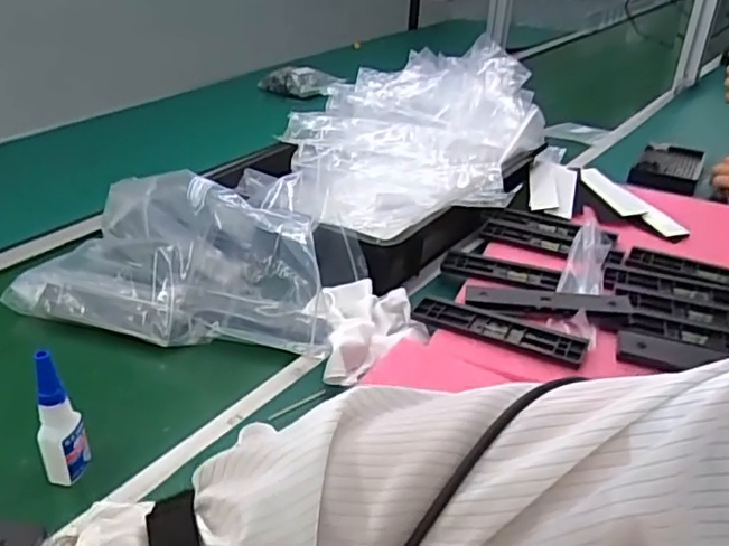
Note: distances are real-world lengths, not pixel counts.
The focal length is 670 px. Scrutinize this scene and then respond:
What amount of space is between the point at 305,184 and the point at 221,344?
0.24m

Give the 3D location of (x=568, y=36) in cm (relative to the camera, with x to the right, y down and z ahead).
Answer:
(60.1, -70.2, 202.6)

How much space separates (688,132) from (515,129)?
1.854 ft

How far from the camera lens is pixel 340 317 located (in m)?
0.67

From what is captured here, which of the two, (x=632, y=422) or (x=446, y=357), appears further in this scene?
(x=446, y=357)

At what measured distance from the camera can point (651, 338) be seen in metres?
0.63

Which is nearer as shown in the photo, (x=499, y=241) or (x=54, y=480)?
(x=54, y=480)

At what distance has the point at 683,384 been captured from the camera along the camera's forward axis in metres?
0.29

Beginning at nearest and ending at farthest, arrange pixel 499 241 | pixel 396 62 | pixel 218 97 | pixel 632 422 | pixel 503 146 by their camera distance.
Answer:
pixel 632 422 → pixel 499 241 → pixel 503 146 → pixel 218 97 → pixel 396 62

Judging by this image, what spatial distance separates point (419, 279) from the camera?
75.4cm

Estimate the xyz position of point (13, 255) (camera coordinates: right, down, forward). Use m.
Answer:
(-0.431, -0.021, 0.793)

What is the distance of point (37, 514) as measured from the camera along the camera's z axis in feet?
1.53

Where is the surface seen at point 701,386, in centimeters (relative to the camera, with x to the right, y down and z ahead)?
(13.6, 4.6, 28.0)

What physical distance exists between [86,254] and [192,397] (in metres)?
0.24

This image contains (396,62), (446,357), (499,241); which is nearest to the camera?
(446,357)

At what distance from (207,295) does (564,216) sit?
45.4cm

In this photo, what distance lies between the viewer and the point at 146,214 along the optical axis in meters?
0.76

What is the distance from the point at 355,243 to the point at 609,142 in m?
0.66

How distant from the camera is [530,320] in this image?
0.65 m

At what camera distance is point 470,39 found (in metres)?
2.19

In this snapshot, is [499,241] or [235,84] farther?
[235,84]

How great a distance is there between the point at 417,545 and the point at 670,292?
512 mm

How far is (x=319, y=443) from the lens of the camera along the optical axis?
0.31 m
